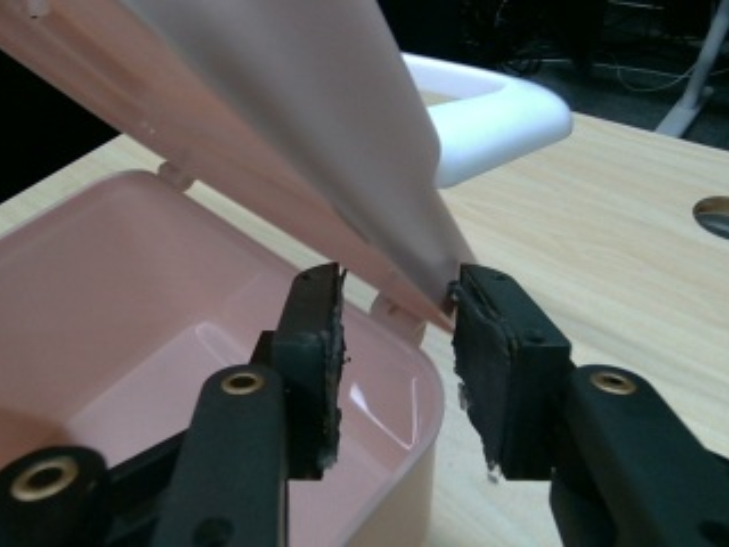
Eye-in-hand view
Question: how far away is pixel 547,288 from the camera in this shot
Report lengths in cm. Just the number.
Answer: 34

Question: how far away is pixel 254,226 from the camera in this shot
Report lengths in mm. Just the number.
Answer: 410

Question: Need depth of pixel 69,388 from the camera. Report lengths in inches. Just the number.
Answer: 11

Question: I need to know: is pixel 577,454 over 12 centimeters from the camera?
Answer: No

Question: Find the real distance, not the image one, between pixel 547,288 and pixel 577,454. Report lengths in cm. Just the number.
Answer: 29

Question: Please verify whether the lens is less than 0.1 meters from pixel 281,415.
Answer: Yes

